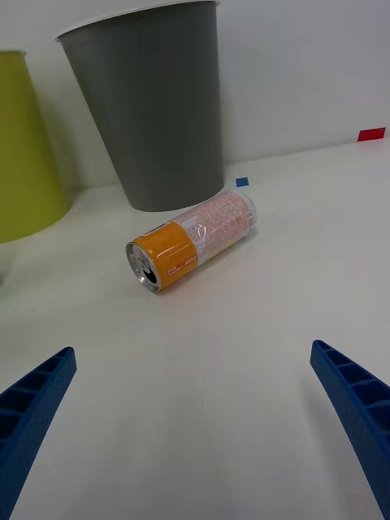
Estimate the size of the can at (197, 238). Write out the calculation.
Physical span ≈ 13.8 cm
Edges: (134, 273), (254, 208)
Apparent span = √((254 - 134)² + (273 - 208)²) = 136 px
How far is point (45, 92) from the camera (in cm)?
53.0
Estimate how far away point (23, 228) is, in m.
0.469
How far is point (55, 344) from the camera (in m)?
0.263
